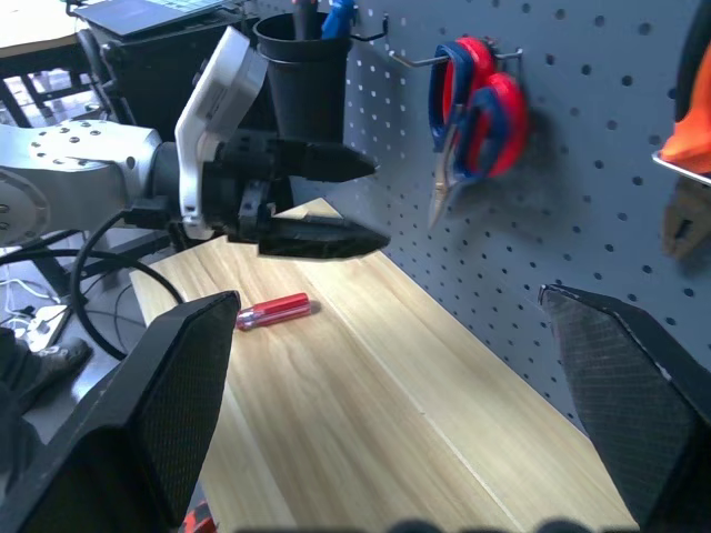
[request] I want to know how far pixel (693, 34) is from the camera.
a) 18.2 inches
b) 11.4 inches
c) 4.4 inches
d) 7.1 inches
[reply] d)
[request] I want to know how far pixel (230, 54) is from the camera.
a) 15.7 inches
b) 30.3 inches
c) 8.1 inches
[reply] c)
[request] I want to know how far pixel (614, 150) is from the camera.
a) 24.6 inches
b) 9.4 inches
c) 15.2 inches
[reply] b)
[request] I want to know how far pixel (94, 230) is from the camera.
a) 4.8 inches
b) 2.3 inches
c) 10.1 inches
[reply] c)
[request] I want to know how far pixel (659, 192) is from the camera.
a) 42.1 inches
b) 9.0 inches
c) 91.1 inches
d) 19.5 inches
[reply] b)
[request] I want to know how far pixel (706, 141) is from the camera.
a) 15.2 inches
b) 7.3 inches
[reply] b)
